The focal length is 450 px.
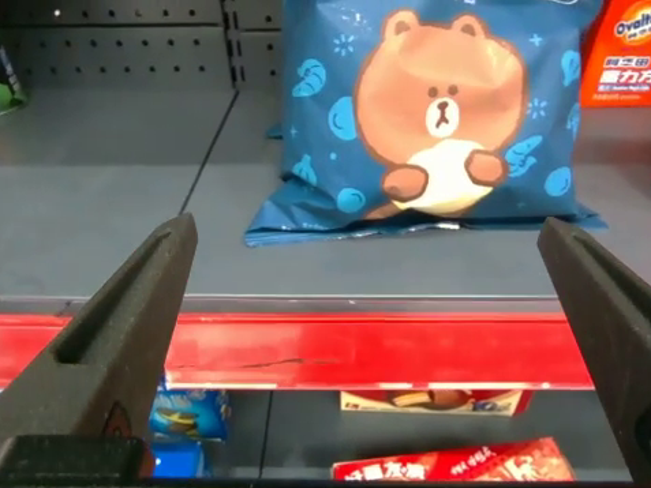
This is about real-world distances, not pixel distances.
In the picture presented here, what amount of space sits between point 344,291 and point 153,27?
344 millimetres

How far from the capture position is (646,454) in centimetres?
7.8

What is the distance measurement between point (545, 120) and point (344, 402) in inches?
20.00

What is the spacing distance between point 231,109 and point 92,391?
38.1 centimetres

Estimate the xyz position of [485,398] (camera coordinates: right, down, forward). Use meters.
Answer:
(0.223, 0.216, 0.613)

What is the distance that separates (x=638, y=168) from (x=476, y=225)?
0.155 m

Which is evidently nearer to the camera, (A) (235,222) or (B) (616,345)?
(B) (616,345)

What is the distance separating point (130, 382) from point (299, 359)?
153 mm

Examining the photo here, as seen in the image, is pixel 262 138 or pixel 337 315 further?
pixel 262 138

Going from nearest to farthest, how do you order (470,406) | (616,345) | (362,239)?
(616,345) < (362,239) < (470,406)

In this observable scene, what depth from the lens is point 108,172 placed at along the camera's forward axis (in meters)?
0.332

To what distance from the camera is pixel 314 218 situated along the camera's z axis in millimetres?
259

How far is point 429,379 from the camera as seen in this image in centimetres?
23.3

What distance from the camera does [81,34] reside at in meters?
0.428

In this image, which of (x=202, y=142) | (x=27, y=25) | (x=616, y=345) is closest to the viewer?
(x=616, y=345)

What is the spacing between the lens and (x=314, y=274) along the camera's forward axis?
0.806 ft

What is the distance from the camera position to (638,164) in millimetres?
330

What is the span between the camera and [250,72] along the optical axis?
1.483 feet

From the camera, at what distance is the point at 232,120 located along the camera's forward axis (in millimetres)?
399

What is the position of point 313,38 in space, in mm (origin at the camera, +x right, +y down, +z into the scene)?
(-6, -102, 220)

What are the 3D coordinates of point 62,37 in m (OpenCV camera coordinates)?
(-0.252, -0.198, 0.430)

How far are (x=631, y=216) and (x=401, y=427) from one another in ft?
1.482

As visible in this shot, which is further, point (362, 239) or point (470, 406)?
point (470, 406)
